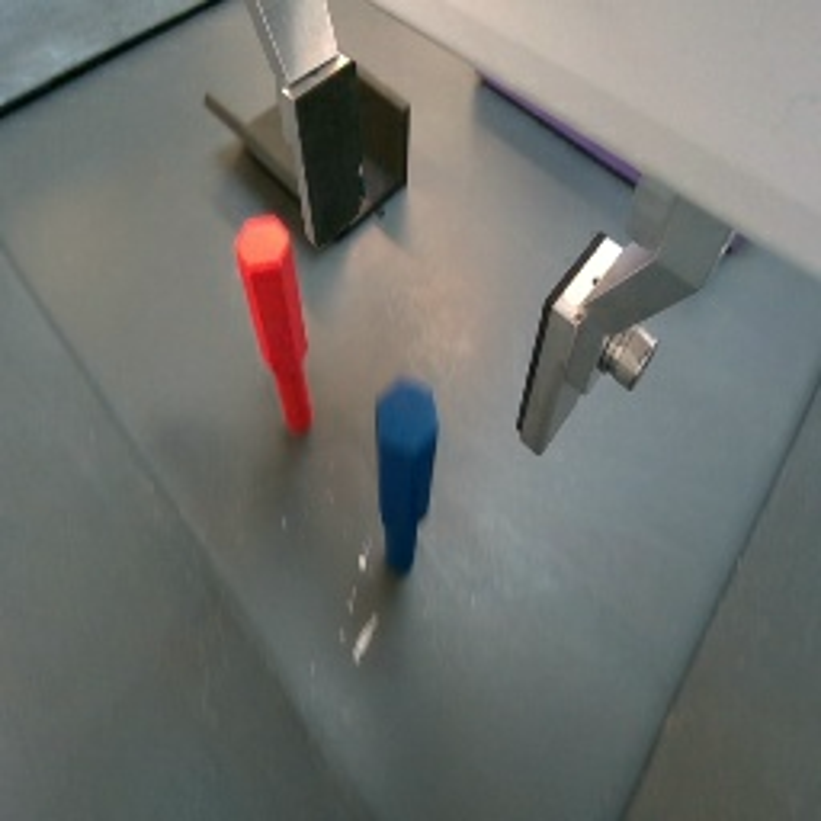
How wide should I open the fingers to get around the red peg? 0.8in wide.
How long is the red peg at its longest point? My estimate is 3.9in.
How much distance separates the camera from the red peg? About 7.9in.
